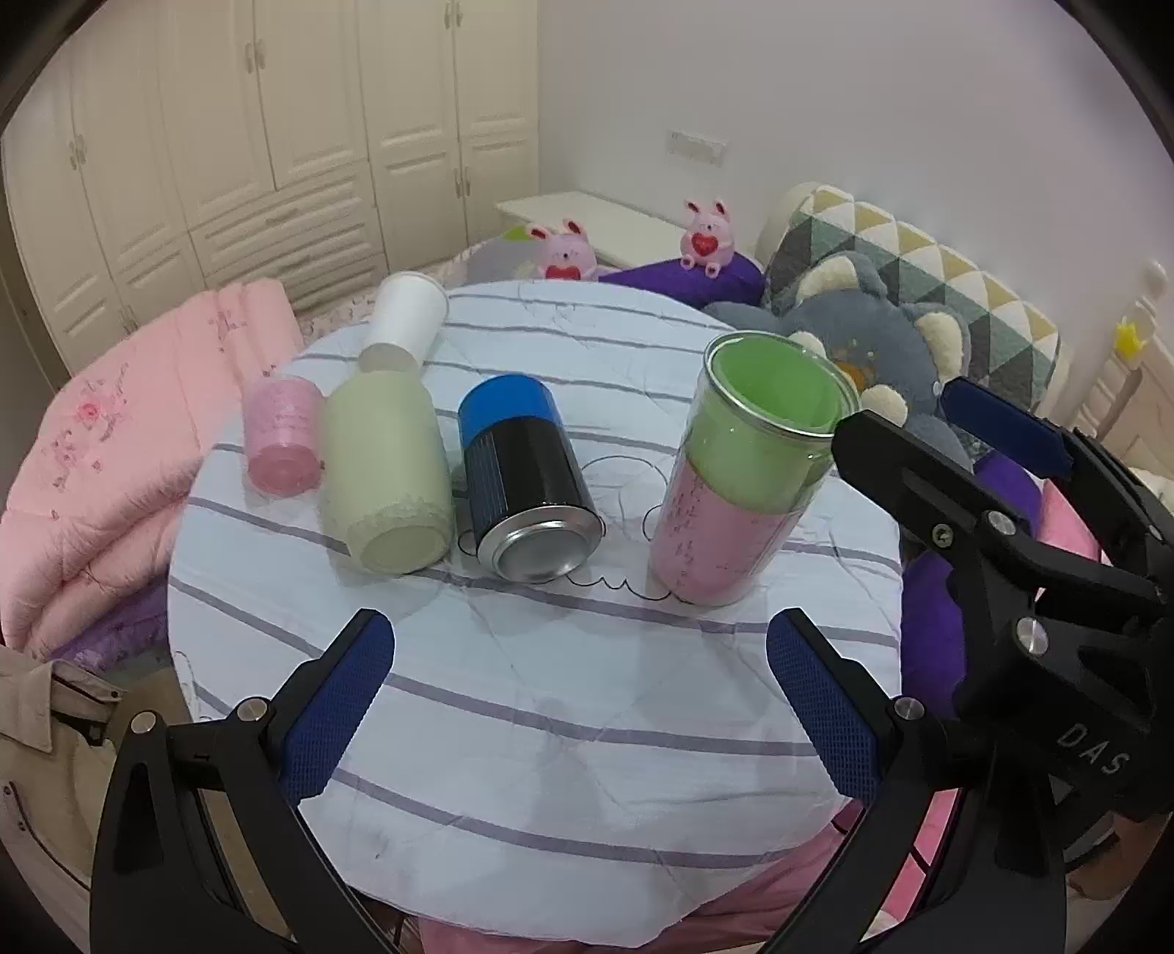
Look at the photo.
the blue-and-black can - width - 6 centimeters
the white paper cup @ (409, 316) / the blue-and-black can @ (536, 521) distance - 23 centimeters
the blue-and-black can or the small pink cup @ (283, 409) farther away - The small pink cup
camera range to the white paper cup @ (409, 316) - 34 centimeters
